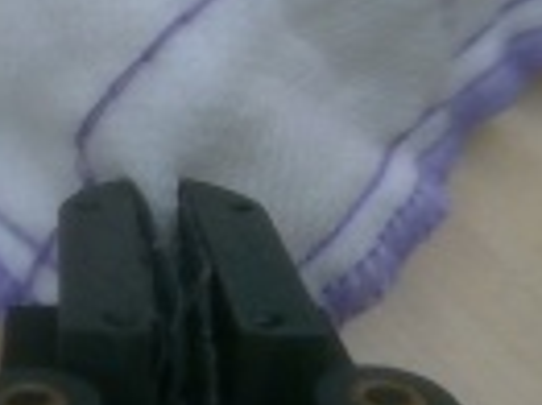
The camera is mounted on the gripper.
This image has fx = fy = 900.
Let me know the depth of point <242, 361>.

Roughly 7.5 cm

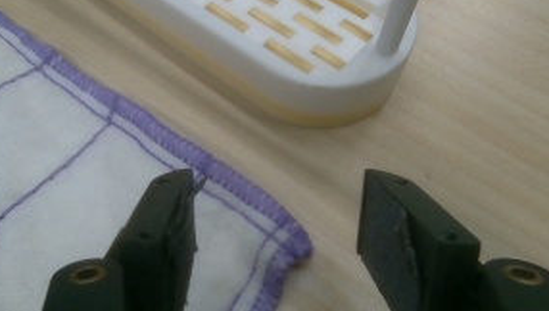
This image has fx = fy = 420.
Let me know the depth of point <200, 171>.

Roughly 14.9 cm

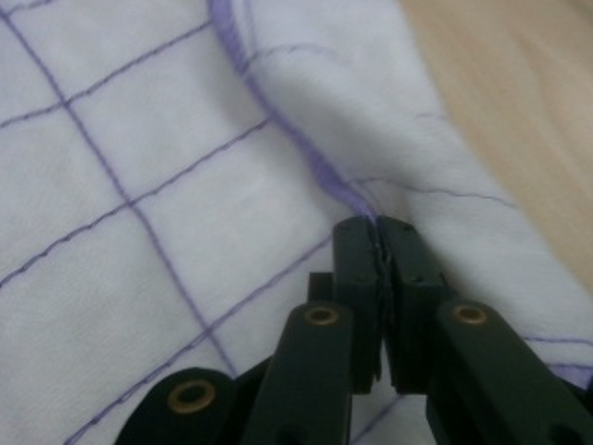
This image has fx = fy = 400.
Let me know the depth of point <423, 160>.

Roughly 10.5 cm

